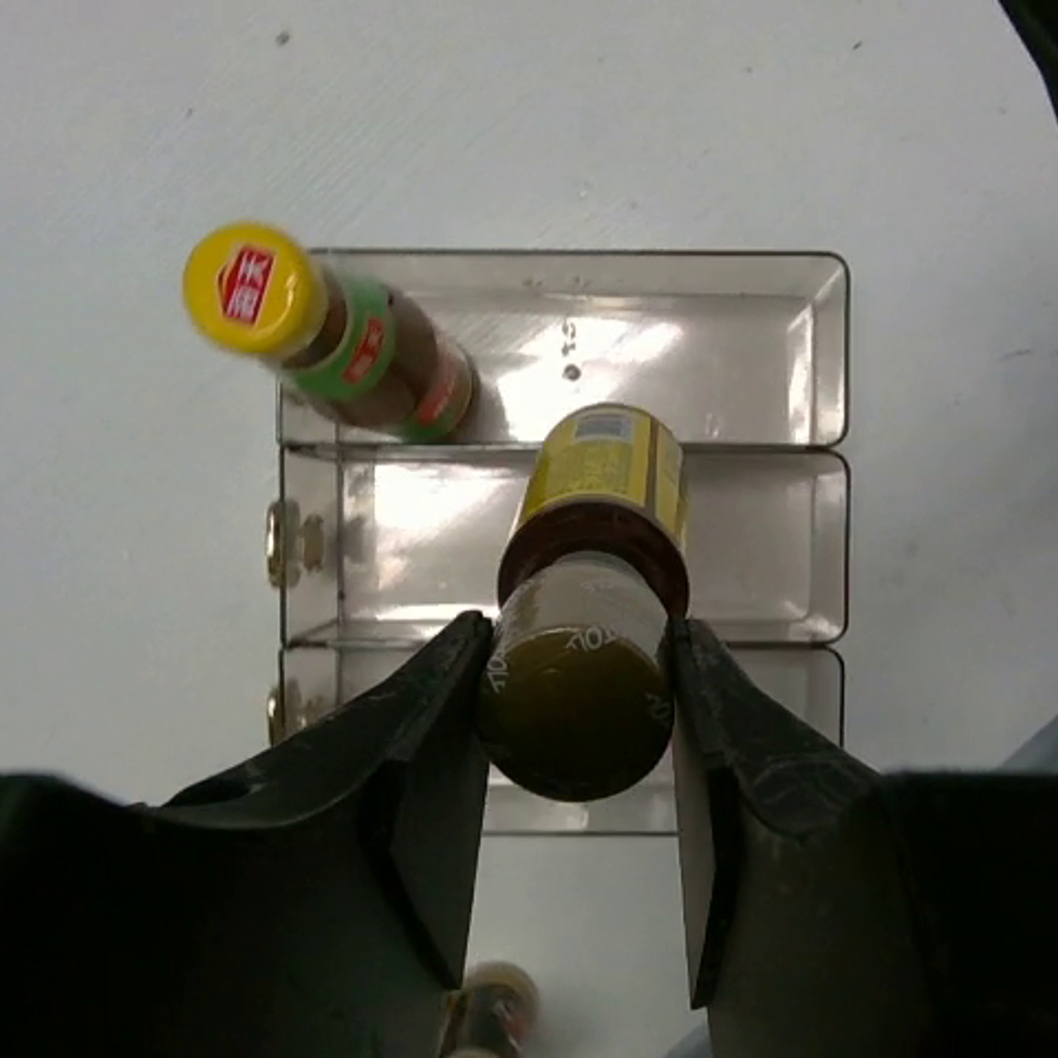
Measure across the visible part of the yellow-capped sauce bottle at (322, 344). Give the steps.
True size: about 4.1 cm
Edge pixels: (294, 389), (367, 276)
Size in the image = sqrt((367 - 294)^2 + (389 - 276)^2) = 135 px
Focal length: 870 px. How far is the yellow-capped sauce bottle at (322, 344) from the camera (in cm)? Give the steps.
Depth = focal length * true size / size in the image = 870 * 4.1 / 135 = 26.4 cm
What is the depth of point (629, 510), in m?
0.158
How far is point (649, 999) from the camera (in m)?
0.411
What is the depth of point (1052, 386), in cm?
40.2
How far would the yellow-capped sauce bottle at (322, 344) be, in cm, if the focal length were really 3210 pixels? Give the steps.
Depth = focal length * true size / size in the image = 3210 * 4.1 / 135 = 97.5 cm
